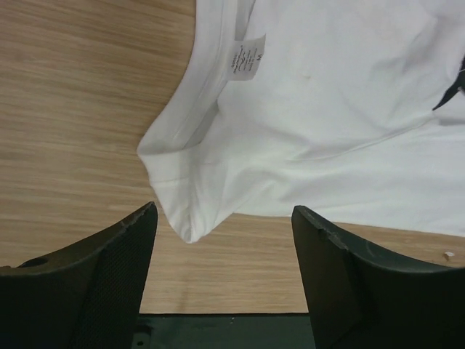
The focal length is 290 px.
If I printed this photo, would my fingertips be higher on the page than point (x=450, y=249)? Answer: Yes.
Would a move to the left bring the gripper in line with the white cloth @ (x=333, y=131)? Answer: no
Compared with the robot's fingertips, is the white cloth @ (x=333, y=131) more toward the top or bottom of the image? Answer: The white cloth @ (x=333, y=131) is nearer the top of the image than the robot's fingertips.
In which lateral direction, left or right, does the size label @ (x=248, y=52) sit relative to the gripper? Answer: For alignment with the size label @ (x=248, y=52), the direction of travel is right.
